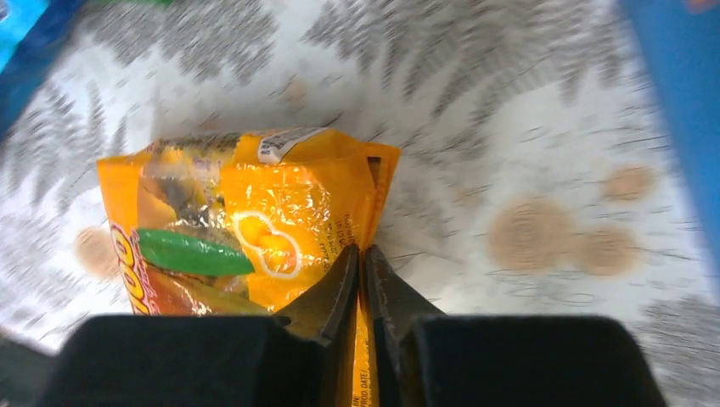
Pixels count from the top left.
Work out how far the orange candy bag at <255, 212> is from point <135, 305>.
10.0 cm
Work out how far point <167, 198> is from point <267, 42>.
10.2 cm
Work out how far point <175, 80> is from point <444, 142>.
16.1 cm
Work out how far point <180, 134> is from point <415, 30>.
15.2 cm
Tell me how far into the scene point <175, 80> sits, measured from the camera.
21.6 cm
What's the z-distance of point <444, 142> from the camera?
19.8 cm
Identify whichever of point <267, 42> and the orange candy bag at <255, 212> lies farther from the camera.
point <267, 42>
